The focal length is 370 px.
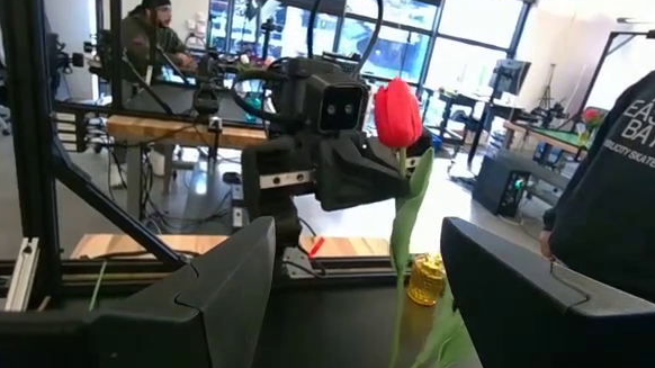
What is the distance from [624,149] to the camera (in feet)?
2.525

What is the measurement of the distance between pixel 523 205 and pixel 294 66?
4.076 metres

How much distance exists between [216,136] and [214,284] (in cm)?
160.2

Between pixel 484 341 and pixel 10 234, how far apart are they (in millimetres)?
2665

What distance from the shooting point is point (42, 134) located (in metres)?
0.498

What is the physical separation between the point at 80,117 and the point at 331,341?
1502mm

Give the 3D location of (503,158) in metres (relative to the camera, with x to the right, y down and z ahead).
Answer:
(1.822, -0.269, 3.730)

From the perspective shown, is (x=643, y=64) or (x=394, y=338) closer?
(x=394, y=338)

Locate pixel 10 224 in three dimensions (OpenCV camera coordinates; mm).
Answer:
(-1836, 235, 2127)

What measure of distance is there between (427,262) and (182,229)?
1587 millimetres

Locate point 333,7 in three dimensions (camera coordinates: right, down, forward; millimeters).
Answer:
(81, -2273, 4615)

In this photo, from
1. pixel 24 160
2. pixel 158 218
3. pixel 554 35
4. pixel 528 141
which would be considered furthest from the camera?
pixel 554 35

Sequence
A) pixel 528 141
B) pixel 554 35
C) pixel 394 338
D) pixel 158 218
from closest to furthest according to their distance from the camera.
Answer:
pixel 394 338
pixel 158 218
pixel 528 141
pixel 554 35

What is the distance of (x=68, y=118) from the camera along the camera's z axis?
4.990 feet

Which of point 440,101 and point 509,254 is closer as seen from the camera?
point 509,254

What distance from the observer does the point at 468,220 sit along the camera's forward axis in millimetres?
3405

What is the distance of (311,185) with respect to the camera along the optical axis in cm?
31.5

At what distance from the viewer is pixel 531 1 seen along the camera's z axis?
490.8cm

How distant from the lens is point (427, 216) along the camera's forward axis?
10.806 feet

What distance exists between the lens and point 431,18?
490.8cm

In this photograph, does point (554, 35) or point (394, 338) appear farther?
point (554, 35)

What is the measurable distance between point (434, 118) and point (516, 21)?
1771 millimetres

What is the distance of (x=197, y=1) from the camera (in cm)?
405.3
